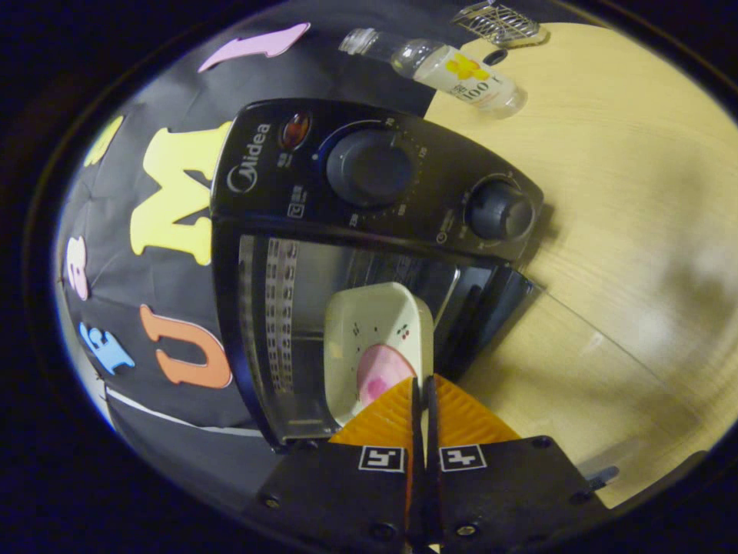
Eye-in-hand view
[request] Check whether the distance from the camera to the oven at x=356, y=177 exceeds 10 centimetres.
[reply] No.
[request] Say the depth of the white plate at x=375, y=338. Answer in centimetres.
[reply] 18.2
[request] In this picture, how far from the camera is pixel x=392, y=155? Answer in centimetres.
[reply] 8.5
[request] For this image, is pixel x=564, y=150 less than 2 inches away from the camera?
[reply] No.
